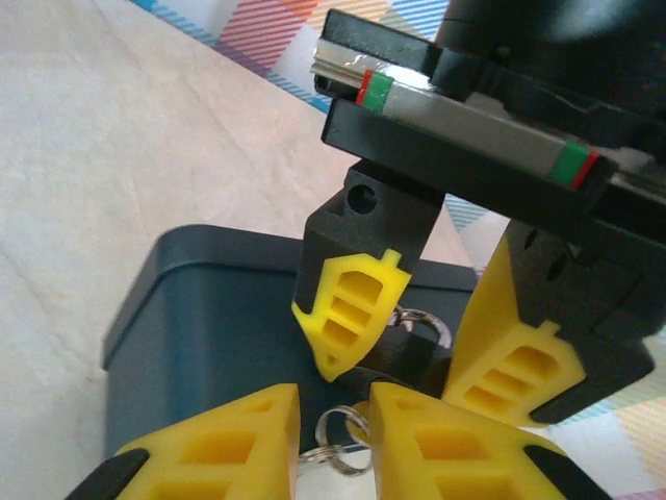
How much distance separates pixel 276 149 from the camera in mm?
484

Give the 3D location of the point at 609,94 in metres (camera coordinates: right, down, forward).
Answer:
(0.044, -0.025, 0.064)

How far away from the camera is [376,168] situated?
3.26 inches

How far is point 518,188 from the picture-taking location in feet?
0.22

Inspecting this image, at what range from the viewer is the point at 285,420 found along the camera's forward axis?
0.07 m

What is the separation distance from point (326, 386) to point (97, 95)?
0.34 meters

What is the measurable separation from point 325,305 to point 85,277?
0.21 meters

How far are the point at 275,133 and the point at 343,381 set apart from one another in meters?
0.42

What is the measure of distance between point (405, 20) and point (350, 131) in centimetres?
61.4

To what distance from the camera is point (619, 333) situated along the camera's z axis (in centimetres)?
7.4

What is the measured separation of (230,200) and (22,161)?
16.0 centimetres

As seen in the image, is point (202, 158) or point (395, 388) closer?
point (395, 388)

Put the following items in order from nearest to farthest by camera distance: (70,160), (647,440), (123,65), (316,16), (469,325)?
(469,325)
(70,160)
(123,65)
(647,440)
(316,16)

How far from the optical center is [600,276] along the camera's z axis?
2.76 inches

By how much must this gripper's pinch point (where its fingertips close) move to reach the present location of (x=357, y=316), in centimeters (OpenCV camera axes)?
(0.6, -1.8, 1.6)

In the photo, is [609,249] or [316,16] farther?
[316,16]

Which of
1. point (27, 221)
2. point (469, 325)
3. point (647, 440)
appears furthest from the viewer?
point (647, 440)

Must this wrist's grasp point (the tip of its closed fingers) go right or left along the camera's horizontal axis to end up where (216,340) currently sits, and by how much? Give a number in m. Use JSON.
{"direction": "left", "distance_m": 0.034}

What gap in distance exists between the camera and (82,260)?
0.859 ft

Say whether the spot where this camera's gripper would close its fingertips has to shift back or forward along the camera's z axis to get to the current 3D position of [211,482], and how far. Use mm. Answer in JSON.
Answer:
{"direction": "back", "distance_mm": 34}

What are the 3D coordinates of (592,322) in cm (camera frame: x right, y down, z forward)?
(4.9, 1.3, 7.5)

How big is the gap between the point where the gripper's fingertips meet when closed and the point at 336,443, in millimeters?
45

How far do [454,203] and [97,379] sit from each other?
675 millimetres

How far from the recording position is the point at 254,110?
1.639 ft

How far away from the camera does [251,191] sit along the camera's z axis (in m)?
0.41

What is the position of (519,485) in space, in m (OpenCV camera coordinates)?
(0.026, 0.032, 0.055)

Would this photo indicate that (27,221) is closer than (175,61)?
Yes
